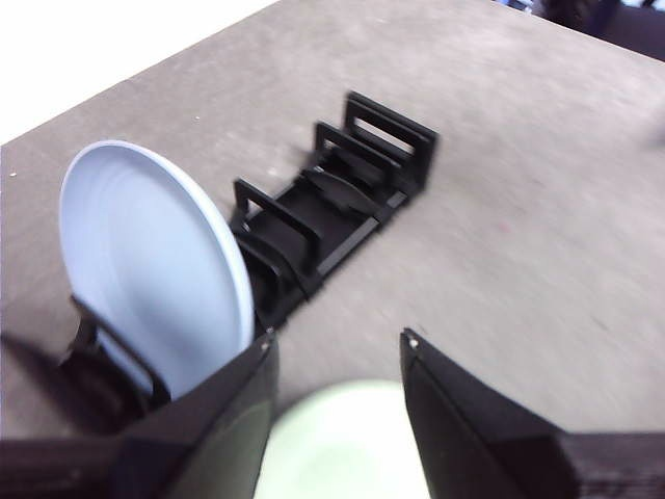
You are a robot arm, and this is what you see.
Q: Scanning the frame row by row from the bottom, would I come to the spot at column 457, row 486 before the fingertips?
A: Yes
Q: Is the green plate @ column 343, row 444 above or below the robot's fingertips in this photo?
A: Below
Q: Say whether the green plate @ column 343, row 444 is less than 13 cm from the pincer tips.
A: No
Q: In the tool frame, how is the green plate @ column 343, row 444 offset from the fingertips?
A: Right 0.2 cm, then down 19.4 cm, then forward 17.2 cm
